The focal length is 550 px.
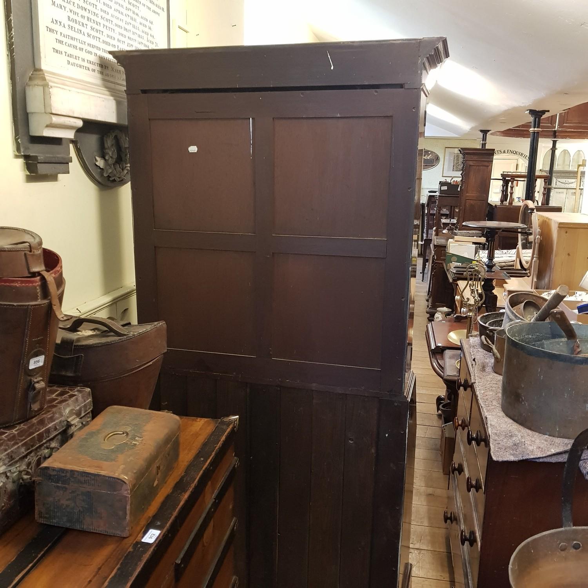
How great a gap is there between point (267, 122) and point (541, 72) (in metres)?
2.55

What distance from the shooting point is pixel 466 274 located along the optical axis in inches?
139

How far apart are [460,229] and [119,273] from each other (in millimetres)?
5344

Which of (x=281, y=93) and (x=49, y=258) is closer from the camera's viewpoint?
(x=49, y=258)

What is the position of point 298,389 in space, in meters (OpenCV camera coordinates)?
(0.01, 0.29, 1.67)

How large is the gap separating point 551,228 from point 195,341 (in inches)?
77.6

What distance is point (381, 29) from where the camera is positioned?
419cm

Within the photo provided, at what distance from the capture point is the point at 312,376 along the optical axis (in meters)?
1.65

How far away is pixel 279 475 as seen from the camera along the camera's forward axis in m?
1.75

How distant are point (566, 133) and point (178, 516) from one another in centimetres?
1120

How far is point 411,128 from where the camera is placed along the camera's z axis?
1.43m

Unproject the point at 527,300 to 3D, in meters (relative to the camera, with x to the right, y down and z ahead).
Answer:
(0.80, 0.02, 1.91)

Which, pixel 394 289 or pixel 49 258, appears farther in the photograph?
pixel 394 289

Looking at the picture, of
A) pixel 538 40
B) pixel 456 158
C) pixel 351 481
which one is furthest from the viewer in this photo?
pixel 456 158

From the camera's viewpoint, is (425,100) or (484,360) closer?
(425,100)

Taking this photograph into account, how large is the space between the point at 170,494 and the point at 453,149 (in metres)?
13.9

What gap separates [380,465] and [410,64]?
1.13 meters

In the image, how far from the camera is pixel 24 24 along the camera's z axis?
1.34m

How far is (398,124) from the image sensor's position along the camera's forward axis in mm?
1440

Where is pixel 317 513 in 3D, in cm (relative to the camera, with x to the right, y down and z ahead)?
(7, 68, 172)

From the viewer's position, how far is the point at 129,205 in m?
1.93

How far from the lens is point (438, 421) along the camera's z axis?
359 cm

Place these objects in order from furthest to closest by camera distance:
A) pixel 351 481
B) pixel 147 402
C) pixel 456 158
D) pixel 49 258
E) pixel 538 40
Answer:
1. pixel 456 158
2. pixel 538 40
3. pixel 351 481
4. pixel 147 402
5. pixel 49 258
